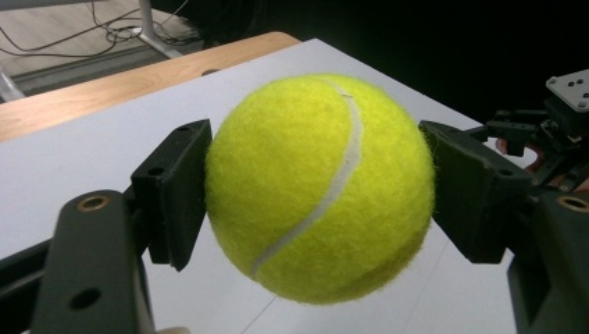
Input: Checking: how far is the yellow tennis ball @ (x=320, y=188) from my camera right now? A rough figure will do. Reply in plain English.
Output: About 70mm from the camera.
Input: Checking: how far is the spot at pixel (x=186, y=29) from my camera right now? A rough figure will do. Reply in plain English.
Output: About 2030mm from the camera.
Input: Checking: how far is the spot at pixel (x=128, y=148) from my camera right now? A rough figure will do. Reply in plain English.
Output: About 328mm from the camera.
Input: Checking: how far is the spot at pixel (x=557, y=171) from my camera right now? A rough figure will do. Reply in plain English.
Output: About 300mm from the camera.
